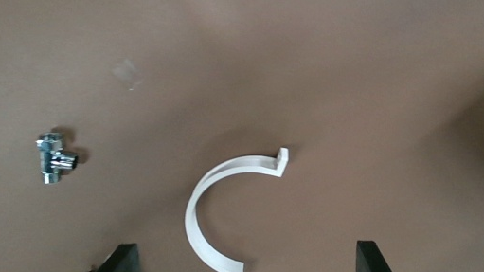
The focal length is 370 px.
Measured along the approach axis, the fingertips are short of the white C-shaped clip seen at (194, 220) by 278 mm.
